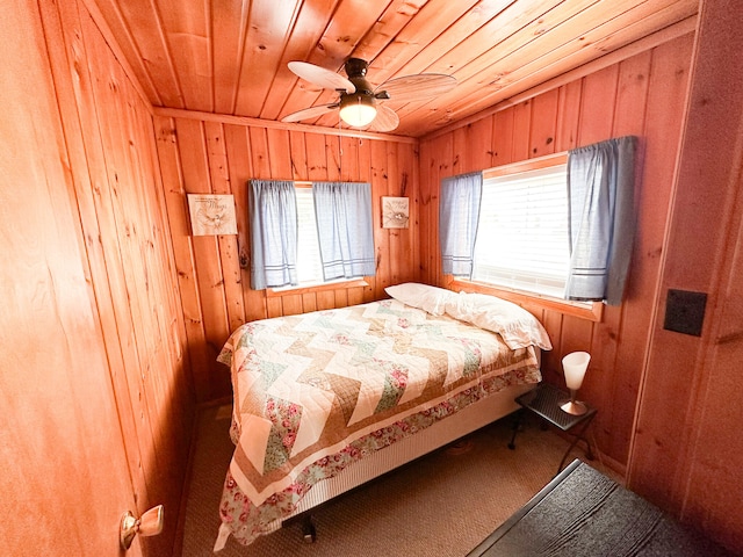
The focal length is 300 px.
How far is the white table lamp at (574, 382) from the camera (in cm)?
170.4
